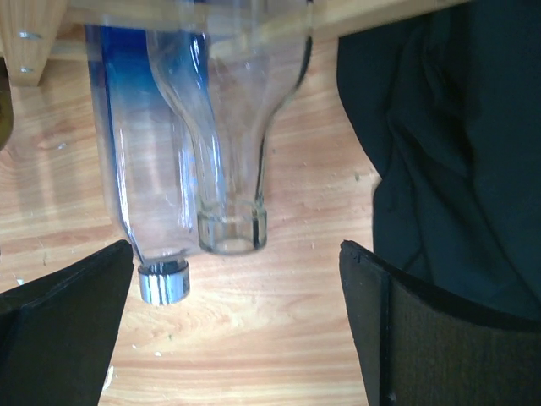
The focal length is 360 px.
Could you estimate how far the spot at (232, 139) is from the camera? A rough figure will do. Around 15 centimeters.
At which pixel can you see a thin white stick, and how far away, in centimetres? I don't see any thin white stick in this image.
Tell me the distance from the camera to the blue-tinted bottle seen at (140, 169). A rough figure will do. 21 centimeters from the camera.
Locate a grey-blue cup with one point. I'd need a view that shows the grey-blue cup, and this one doesn't.
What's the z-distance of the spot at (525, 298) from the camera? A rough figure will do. Roughly 26 centimeters from the viewpoint.
